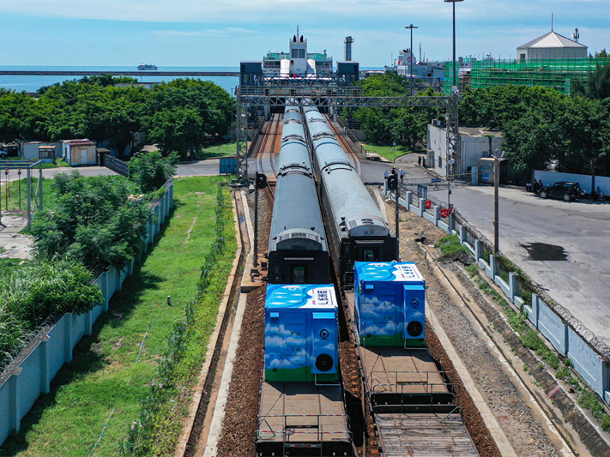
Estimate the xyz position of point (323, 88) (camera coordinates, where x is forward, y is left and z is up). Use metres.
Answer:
(75.04, -2.14, 16.59)

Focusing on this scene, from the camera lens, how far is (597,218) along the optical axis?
39119 mm

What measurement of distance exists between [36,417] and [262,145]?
4946 cm

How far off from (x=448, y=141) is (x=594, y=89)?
47.0 feet

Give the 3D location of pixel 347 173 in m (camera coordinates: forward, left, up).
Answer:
(30.18, -2.05, 2.62)

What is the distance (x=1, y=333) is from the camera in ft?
57.8

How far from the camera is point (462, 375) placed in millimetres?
19105

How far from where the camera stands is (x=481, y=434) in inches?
617

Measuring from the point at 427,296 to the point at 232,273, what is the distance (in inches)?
344

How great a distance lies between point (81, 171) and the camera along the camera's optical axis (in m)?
57.4

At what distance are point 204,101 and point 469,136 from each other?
3227cm

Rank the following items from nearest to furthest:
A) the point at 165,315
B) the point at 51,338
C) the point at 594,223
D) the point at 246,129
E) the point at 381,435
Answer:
the point at 381,435 → the point at 51,338 → the point at 165,315 → the point at 594,223 → the point at 246,129

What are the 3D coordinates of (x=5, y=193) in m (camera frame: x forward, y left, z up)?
(48.61, 22.84, 2.68)

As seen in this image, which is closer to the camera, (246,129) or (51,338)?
(51,338)

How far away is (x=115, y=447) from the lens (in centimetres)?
1553

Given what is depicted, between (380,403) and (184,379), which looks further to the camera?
(184,379)

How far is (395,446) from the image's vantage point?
43.0 feet

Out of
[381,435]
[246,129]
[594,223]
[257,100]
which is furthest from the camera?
[257,100]

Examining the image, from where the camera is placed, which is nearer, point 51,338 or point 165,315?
point 51,338

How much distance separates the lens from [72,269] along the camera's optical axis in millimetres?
21709

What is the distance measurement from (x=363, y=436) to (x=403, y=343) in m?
3.21

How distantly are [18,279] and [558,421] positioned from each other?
16.9 m

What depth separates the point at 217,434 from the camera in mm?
16033
